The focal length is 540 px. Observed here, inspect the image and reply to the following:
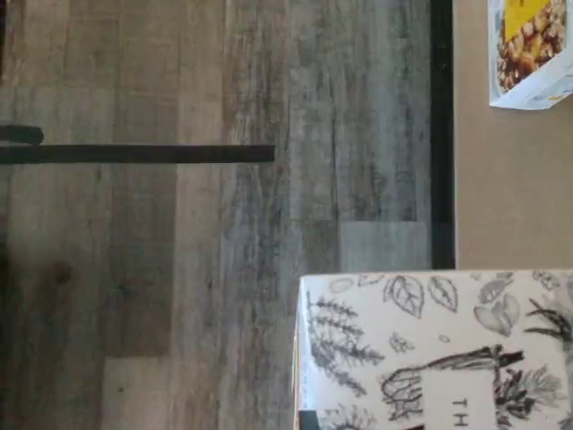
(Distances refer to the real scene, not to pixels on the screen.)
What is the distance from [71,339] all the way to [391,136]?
1.272 ft

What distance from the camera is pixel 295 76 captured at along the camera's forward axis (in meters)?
0.582

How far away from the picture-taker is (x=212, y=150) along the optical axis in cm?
56.7

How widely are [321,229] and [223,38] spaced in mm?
232

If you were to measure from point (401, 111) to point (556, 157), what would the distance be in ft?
0.529

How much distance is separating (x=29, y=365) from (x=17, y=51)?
0.322 meters

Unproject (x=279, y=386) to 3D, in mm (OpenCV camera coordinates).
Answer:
(-14, 162, 543)

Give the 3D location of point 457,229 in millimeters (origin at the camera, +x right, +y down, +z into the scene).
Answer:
(151, 5, 499)

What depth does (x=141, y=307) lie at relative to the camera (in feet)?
1.784

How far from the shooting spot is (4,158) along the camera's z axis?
0.554 metres

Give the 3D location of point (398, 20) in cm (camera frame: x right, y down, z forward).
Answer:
(11.5, -22.4, 59.6)

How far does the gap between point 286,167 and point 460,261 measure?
0.200 metres

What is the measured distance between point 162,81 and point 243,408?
347 millimetres

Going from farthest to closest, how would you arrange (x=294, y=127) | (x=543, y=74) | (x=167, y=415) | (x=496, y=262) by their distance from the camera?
1. (x=294, y=127)
2. (x=167, y=415)
3. (x=496, y=262)
4. (x=543, y=74)

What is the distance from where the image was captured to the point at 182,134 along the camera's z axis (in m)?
0.568

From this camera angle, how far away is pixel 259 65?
1.907ft

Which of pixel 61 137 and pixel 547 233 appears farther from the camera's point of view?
pixel 61 137

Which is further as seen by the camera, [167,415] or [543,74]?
[167,415]

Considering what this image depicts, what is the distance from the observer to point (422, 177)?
0.578 metres

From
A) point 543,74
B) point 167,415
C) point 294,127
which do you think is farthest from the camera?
point 294,127

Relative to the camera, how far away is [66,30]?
57.3 centimetres

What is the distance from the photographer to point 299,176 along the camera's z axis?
22.41 inches

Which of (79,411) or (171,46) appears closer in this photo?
(79,411)
